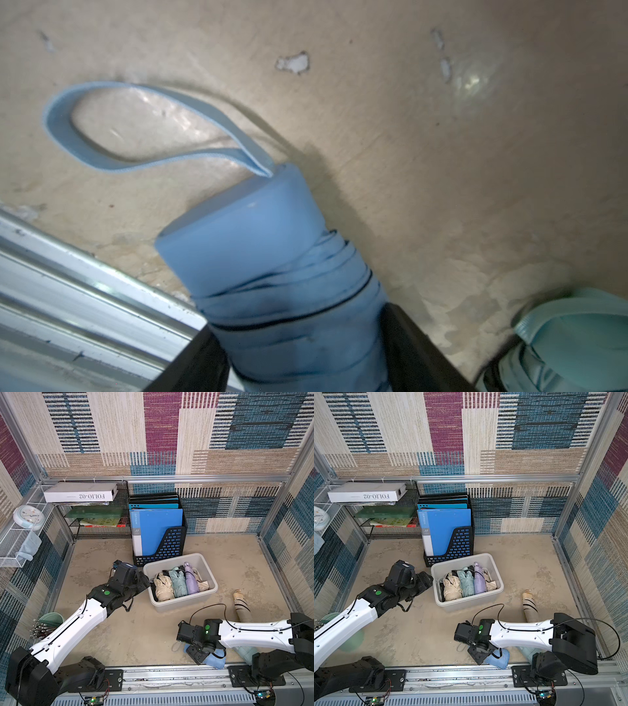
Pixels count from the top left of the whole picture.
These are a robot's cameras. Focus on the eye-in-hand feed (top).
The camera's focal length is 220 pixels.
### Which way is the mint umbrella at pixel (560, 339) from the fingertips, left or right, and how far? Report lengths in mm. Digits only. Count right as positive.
122

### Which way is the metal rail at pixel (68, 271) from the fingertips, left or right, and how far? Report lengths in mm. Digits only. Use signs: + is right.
-110

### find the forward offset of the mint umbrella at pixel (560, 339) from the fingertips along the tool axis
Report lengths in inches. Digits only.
0.2

